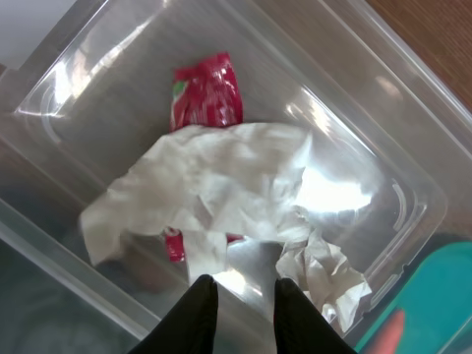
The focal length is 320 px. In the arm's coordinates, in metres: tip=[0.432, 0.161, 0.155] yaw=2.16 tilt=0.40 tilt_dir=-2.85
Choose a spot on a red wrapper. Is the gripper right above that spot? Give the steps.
Red wrapper: at (206, 93)
Where the gripper would land: (224, 219)
Gap right in the image: about -0.011 m
Gap up in the image: about 0.079 m
Image right, in the arm's axes = (cos(yaw), sin(yaw)) = (cos(2.16), sin(2.16)) = (-0.556, 0.831)
Image up, in the arm's axes = (-sin(yaw), cos(yaw)) = (-0.831, -0.556)
Move = gap right * image right + gap up * image up = -0.011 * (-0.556, 0.831) + 0.079 * (-0.831, -0.556) = (-0.060, -0.053) m
New position = tip + move = (0.432, 0.161) + (-0.060, -0.053) = (0.372, 0.108) m
Distance to move = sqrt((-0.060)^2 + (-0.053)^2) = 0.080 m
Lined up (within 0.02 m)? 0.080 >= 0.02, so no
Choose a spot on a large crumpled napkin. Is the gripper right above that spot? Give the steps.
Large crumpled napkin: at (216, 187)
Where the gripper would land: (224, 219)
Gap right in the image: about -0.005 m
Gap up in the image: about 0.020 m
Image right, in the arm's axes = (cos(yaw), sin(yaw)) = (cos(2.16), sin(2.16)) = (-0.556, 0.831)
Image up, in the arm's axes = (-sin(yaw), cos(yaw)) = (-0.831, -0.556)
Move = gap right * image right + gap up * image up = -0.005 * (-0.556, 0.831) + 0.020 * (-0.831, -0.556) = (-0.014, -0.015) m
New position = tip + move = (0.432, 0.161) + (-0.014, -0.015) = (0.418, 0.146) m
Distance to move = sqrt((-0.014)^2 + (-0.015)^2) = 0.021 m
Lined up (within 0.02 m)? 0.021 >= 0.02, so no
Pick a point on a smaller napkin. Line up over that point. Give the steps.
Smaller napkin: at (325, 270)
Where the gripper would land: (224, 219)
Gap right in the image: about 0.069 m
Gap up in the image: about -0.038 m
Image right, in the arm's axes = (cos(yaw), sin(yaw)) = (cos(2.16), sin(2.16)) = (-0.556, 0.831)
Image up, in the arm's axes = (-sin(yaw), cos(yaw)) = (-0.831, -0.556)
Move = gap right * image right + gap up * image up = 0.069 * (-0.556, 0.831) + (-0.038) * (-0.831, -0.556) = (-0.007, 0.078) m
New position = tip + move = (0.432, 0.161) + (-0.007, 0.078) = (0.425, 0.239) m
Distance to move = sqrt((-0.007)^2 + 0.078^2) = 0.078 m
Already lined up (within 0.02 m)? 0.078 >= 0.02, so no
